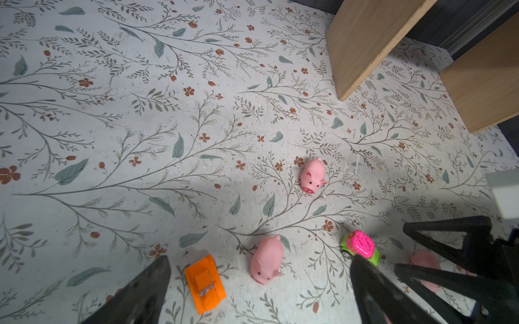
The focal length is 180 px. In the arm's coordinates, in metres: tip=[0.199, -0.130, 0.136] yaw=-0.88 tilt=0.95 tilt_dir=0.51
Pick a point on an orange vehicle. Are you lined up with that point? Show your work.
Orange vehicle: pixel (204, 283)
Where the gripper would land, going straight down: (229, 262)
Error right in the image ≈ -0.025 m
Error up in the image ≈ -0.014 m
Image right, in the arm's axes = (cos(yaw), sin(yaw)) = (cos(-0.88), sin(-0.88)) = (0.637, -0.771)
Image up, in the arm's axes = (-sin(yaw), cos(yaw)) = (0.771, 0.637)
Move = error right × image right + error up × image up = -0.025 × (0.637, -0.771) + (-0.014) × (0.771, 0.637) = (-0.027, 0.010) m
Goal = tip + move = (0.199, -0.130) + (-0.027, 0.010) = (0.172, -0.120) m
Distance to move = √((-0.027)² + 0.010²) = 0.029 m
Lined up (within 0.02 m)? 0.029 ≥ 0.02, so no
